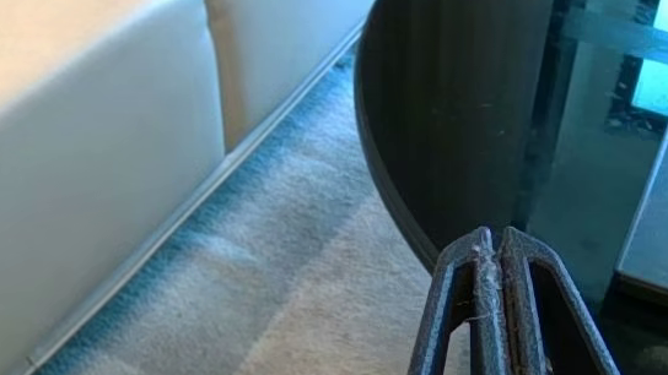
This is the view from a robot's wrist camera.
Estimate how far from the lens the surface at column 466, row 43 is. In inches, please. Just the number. 29.0
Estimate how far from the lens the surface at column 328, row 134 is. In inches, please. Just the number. 54.1
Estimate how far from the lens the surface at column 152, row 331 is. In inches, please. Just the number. 42.2
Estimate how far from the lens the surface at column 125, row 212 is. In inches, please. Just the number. 36.7
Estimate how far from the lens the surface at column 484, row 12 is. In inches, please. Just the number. 30.7
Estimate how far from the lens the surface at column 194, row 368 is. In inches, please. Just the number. 40.1
